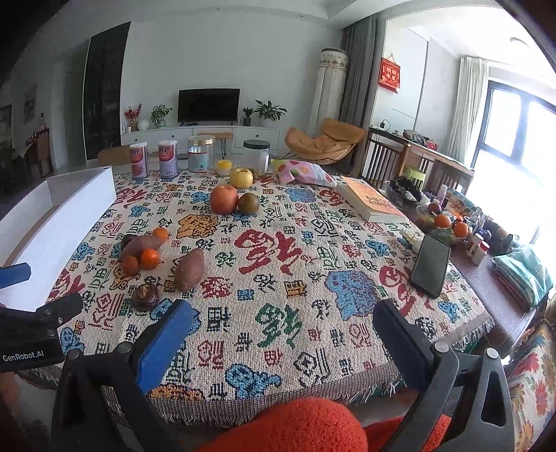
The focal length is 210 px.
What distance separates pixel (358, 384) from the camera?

7.8 inches.

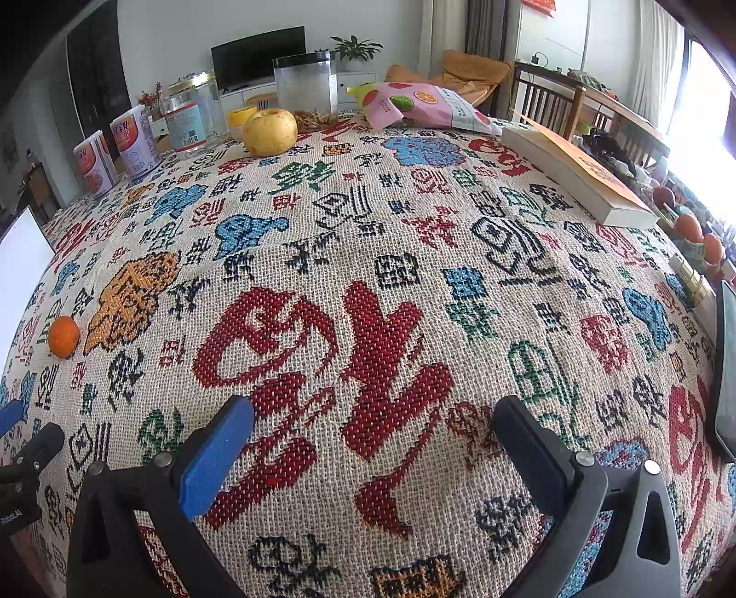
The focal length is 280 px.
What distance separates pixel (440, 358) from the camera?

4.9 inches.

